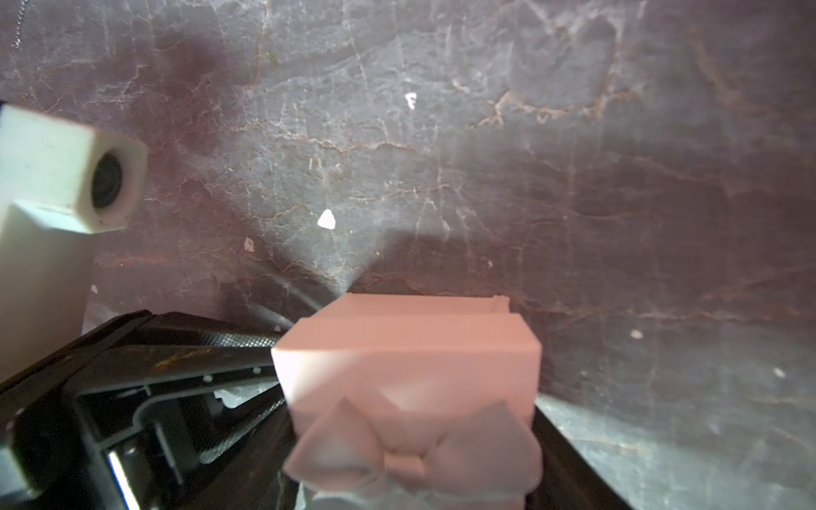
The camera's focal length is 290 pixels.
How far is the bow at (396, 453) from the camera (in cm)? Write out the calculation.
Actual size ~ 6.0 cm
Edges: (291, 453), (541, 455)
Size in pixels = sqrt((541 - 291)**2 + (455 - 453)**2) = 250 px
Distance = focal length * actual size / size in pixels = 290 * 6.0 / 250 = 7.0 cm
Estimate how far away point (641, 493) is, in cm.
10.7
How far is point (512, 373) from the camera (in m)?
0.073
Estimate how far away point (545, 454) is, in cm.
7.3
